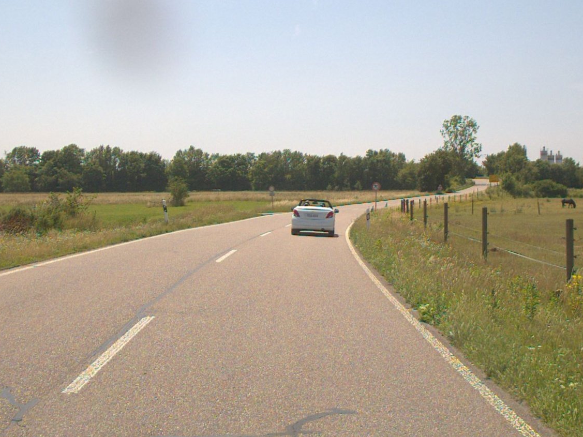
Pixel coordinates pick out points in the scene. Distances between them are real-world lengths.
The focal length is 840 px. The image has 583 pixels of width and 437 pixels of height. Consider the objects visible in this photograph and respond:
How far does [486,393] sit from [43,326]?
16.7 ft

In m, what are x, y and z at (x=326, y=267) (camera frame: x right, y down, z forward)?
(0.74, 0.98, 17.49)

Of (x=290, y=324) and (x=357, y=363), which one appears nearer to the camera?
(x=357, y=363)

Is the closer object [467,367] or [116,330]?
[467,367]

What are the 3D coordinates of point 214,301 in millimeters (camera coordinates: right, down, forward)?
(-1074, 1104, 11708)

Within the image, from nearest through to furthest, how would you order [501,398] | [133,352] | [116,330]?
[501,398] < [133,352] < [116,330]

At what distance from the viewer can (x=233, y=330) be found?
929cm

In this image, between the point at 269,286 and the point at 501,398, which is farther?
the point at 269,286

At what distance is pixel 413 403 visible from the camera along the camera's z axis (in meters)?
6.20

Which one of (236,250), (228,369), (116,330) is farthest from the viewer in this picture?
(236,250)

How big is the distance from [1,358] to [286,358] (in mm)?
2550

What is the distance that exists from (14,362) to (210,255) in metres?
12.4

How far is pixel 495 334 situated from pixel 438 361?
0.59m

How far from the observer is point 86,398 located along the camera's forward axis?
610 centimetres

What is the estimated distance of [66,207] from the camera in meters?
38.9

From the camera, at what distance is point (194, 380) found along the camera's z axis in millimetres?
6865

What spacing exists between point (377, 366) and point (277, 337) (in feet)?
5.42

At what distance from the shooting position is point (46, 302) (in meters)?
11.1

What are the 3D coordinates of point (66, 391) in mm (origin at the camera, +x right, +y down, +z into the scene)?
(-1688, 1236, 6296)

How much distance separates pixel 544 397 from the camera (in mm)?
6129

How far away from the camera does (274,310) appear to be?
10.9 metres

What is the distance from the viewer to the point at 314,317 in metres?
10.3

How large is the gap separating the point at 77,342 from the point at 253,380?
7.79 ft
